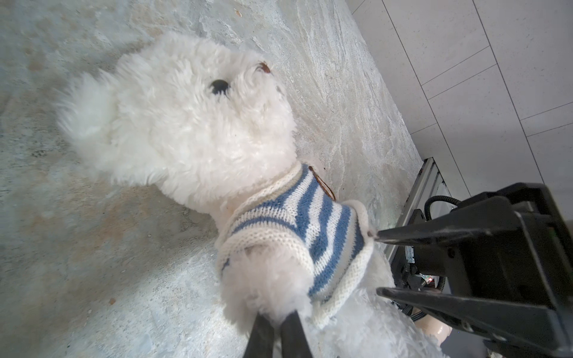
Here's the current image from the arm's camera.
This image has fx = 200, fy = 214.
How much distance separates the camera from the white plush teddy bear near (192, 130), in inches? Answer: around 4.3 in
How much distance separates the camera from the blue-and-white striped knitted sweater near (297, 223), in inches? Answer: around 4.6 in
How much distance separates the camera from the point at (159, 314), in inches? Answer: around 6.2 in
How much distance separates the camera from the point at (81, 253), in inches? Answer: around 5.5 in
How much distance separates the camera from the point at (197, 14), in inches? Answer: around 9.1 in
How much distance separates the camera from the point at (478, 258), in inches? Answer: around 5.9 in
